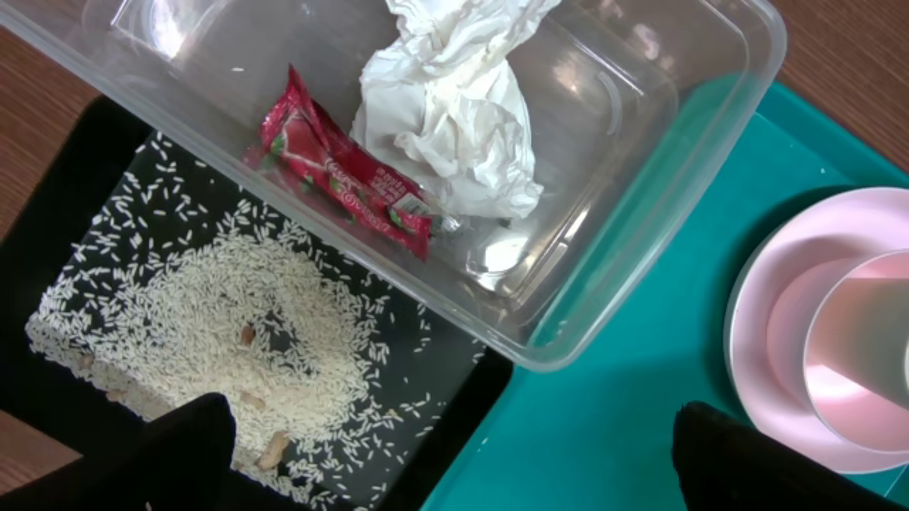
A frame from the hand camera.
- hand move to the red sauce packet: left: 0.06 metres, up: 0.01 metres, forward: 0.18 metres
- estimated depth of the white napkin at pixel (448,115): 0.25 metres
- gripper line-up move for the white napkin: left: 0.00 metres, up: 0.03 metres
